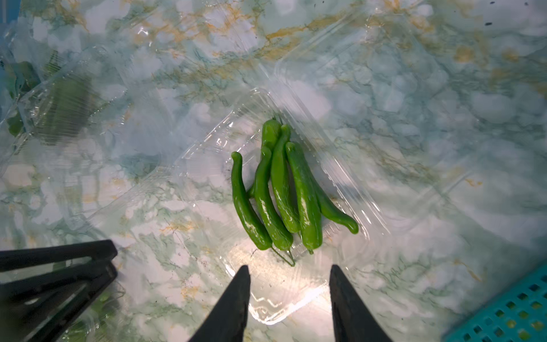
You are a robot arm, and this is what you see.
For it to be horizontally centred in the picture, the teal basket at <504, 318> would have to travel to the left.
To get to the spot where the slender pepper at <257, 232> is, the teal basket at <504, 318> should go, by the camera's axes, 20.0 centimetres to the left, 4.8 centimetres up and 5.2 centimetres forward.
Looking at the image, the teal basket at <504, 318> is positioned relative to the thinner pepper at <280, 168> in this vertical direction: down.
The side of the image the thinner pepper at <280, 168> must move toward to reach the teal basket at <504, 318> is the right.
